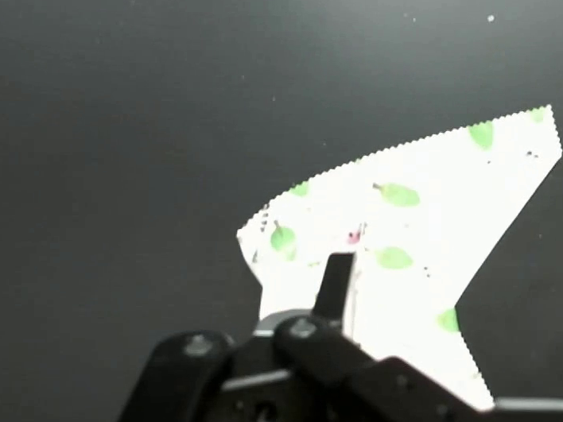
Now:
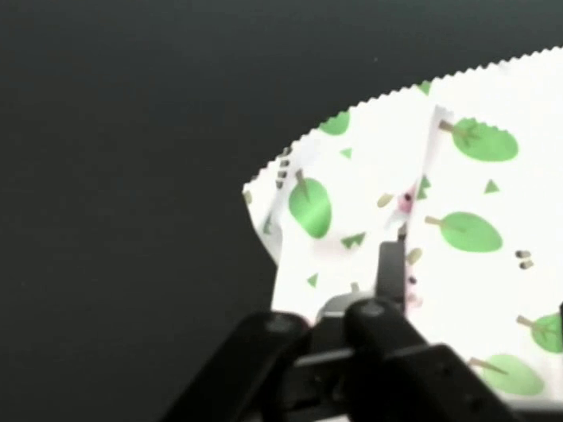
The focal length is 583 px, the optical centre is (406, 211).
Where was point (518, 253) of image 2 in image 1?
[425, 268]
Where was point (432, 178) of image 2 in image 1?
[368, 220]
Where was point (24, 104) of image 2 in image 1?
[82, 182]
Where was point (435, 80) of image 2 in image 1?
[364, 157]
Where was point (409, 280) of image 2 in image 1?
[354, 292]
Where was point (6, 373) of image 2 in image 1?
[62, 376]
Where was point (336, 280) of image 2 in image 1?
[303, 293]
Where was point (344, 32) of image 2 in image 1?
[303, 128]
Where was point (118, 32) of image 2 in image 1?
[150, 132]
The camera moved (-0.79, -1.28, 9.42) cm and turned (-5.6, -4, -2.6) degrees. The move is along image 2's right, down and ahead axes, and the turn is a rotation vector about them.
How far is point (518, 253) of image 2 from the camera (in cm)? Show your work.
Same point in image 1: (425, 268)
Lens distortion: small
Without the rotation = (425, 268) rotated by (5.6, 4, 2.6) degrees = (464, 213)
Shift in x = 464 - 518 = -54 px
Pixels from centre = 464 - 406 = 58 px
Depth = (focal length * move right - pixels from centre * move ahead) / shift = (583 * (-0.79) - 58 * 9.42) / (-54) = (-460.57 - 546.36) / (-54) = -1006.93 / (-54) = 18.6 cm
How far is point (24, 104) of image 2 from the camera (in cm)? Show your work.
Same point in image 1: (82, 182)
Lens distortion: small
Without the rotation = (82, 182) rotated by (5.6, 4, 2.6) degrees = (133, 113)
Shift in x = 133 - 24 = 109 px
Pixels from centre = 133 - 406 = -273 px
Depth = (focal length * move right - pixels from centre * move ahead) / shift = (583 * (-0.79) - (-273) * 9.42) / 109 = (-460.57 - (-2571.66)) / 109 = 2111.09 / 109 = 19.4 cm
